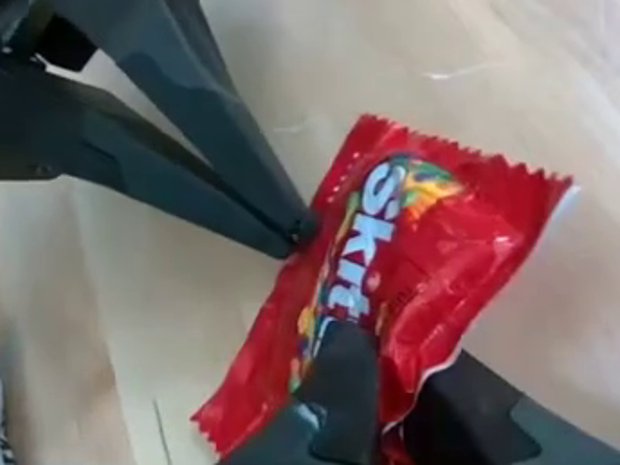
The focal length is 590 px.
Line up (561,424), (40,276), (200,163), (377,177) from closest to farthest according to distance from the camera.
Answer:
(561,424), (377,177), (200,163), (40,276)

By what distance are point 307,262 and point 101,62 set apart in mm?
126

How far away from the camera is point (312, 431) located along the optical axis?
2.55 inches

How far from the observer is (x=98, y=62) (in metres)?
0.211

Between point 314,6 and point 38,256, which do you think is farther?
point 38,256

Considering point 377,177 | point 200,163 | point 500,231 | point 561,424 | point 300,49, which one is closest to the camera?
point 561,424

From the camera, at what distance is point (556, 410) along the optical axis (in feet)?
0.329

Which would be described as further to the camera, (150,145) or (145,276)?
(145,276)

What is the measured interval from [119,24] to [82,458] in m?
0.116

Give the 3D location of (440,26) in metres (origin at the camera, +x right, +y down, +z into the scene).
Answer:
(0.030, -0.048, 0.137)

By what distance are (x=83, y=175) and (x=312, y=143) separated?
0.176 feet

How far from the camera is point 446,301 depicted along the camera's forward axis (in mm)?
90

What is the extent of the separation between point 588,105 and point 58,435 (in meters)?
0.164

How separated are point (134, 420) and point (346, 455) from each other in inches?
4.46

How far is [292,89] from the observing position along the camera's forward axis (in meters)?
0.158

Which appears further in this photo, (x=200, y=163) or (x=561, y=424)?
(x=200, y=163)

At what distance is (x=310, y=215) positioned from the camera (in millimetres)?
132

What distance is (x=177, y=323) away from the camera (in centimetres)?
15.8

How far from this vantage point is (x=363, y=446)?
62 millimetres

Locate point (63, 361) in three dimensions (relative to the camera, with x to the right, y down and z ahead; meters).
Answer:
(-0.074, 0.039, 0.181)

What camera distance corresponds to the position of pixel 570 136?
112 mm

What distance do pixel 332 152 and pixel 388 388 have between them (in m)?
0.071

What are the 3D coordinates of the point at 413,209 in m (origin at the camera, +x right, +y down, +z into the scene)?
(0.018, -0.004, 0.102)
